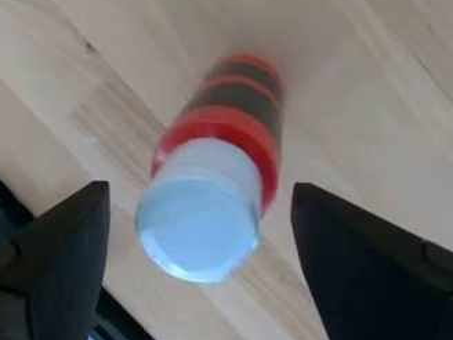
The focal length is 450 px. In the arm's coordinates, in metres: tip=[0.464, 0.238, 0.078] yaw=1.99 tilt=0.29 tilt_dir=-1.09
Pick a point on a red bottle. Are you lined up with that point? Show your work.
Red bottle: pixel (217, 162)
Going straight down, the gripper lands at: (207, 201)
Error right in the image ≈ 0.003 m
Error up in the image ≈ 0.014 m
Image right, in the arm's axes = (cos(yaw), sin(yaw)) = (cos(1.99), sin(1.99)) = (-0.407, 0.913)
Image up, in the arm's axes = (-sin(yaw), cos(yaw)) = (-0.913, -0.407)
Move = error right · image right + error up · image up = 0.003 · (-0.407, 0.913) + 0.014 · (-0.913, -0.407) = (-0.014, -0.003) m
New position = tip + move = (0.464, 0.238) + (-0.014, -0.003) = (0.450, 0.235) m
Length of the move = √((-0.014)² + (-0.003)²) = 0.014 m
Lined up (within 0.02 m)? 0.014 < 0.02, so yes
